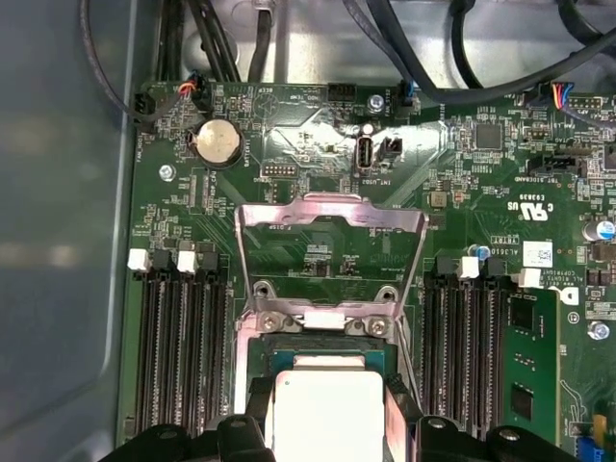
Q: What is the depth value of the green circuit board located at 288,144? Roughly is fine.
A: Maybe 7 in.
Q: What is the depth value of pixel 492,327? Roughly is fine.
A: Maybe 6 in.
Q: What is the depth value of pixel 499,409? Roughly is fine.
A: Maybe 6 in.
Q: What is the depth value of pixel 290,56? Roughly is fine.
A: Maybe 8 in.
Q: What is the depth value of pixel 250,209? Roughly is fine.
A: Maybe 5 in.
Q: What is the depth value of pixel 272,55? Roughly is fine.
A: Maybe 8 in.
